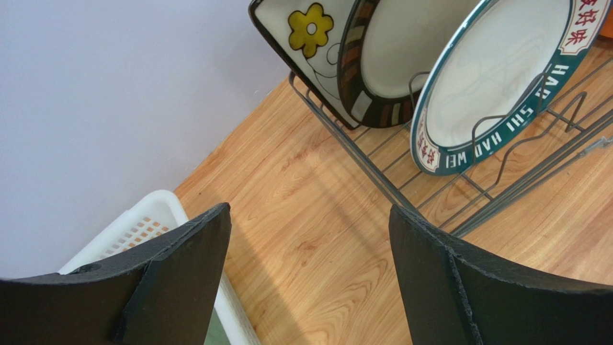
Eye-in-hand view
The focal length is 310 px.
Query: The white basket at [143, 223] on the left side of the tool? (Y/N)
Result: Y.
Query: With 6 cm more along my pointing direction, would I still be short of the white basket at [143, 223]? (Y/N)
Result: Y.
